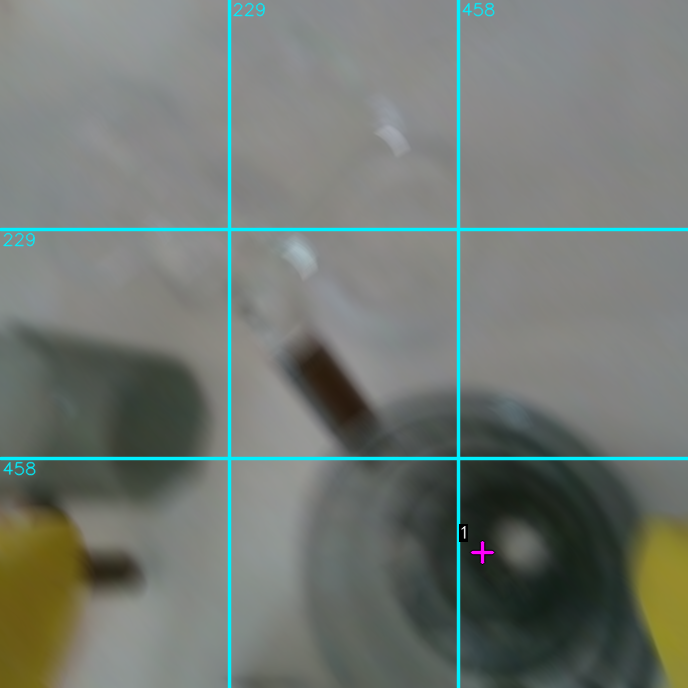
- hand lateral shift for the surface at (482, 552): Right: 4.8 cm.
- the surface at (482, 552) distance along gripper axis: 8.7 cm.
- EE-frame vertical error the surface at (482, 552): Down: 9.5 cm.
